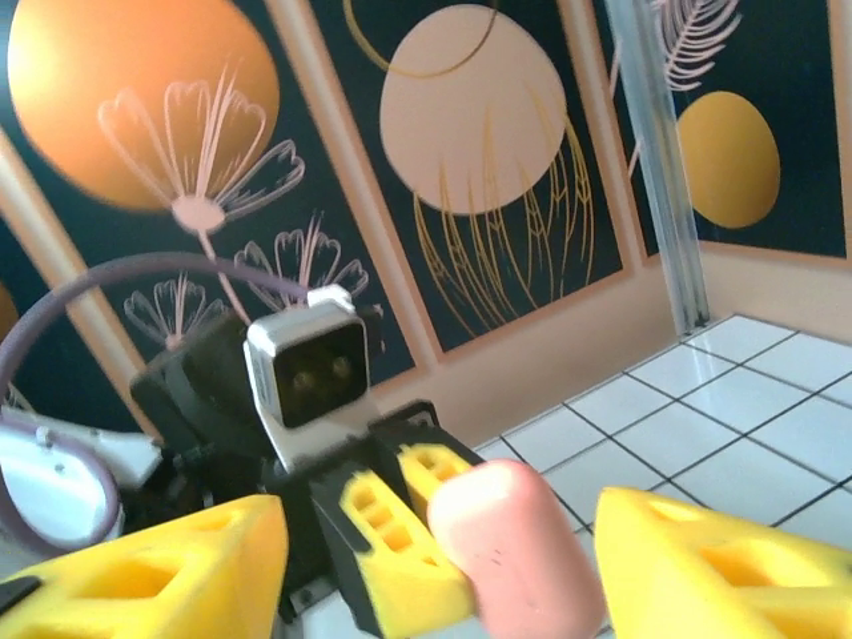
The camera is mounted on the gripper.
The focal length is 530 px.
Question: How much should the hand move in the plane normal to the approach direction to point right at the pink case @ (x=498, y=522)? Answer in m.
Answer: 0.019 m to the right / 0.048 m down.

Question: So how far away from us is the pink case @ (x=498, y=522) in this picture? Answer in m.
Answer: 0.153 m.

